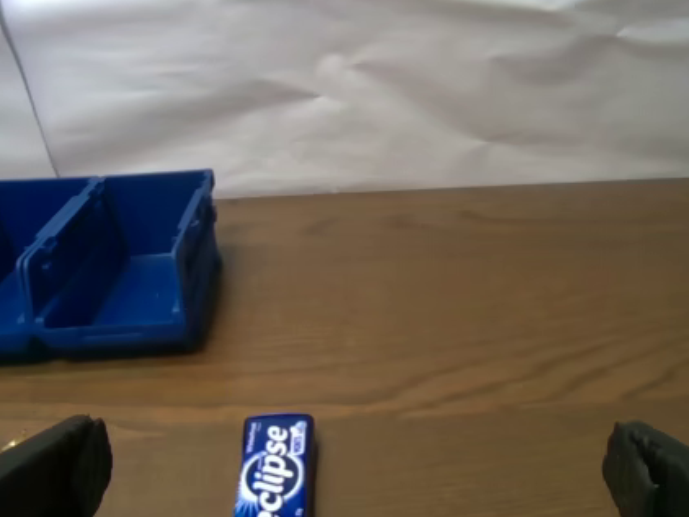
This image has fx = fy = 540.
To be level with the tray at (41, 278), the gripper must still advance 225 millimetres.
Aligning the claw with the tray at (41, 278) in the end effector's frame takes 216 millimetres left and 104 millimetres down.
